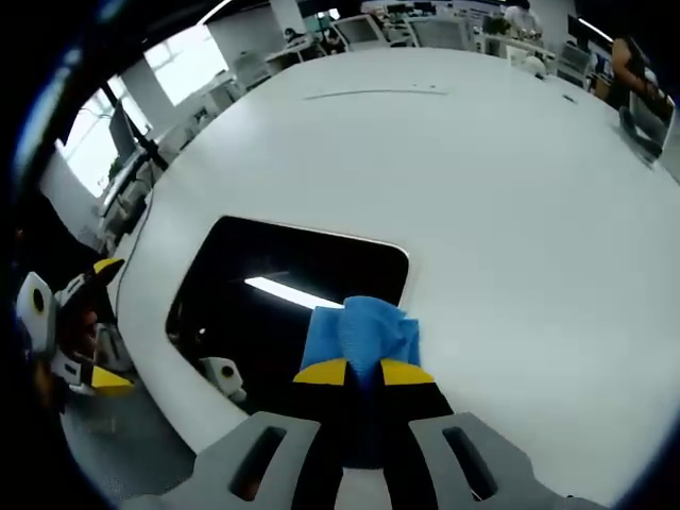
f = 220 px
Of pixel (227, 165) and the blue cleaning cloth at (360, 332), the one with the larger depth is pixel (227, 165).
The distance from the camera to pixel (344, 121) comes out to 282 millimeters.
Of pixel (531, 255) and pixel (347, 316), the shallower in depth is pixel (347, 316).
For pixel (474, 95) versus pixel (478, 369), closer to the camera is pixel (478, 369).
From where the picture was taken, pixel (464, 362) is about 117 millimeters away.
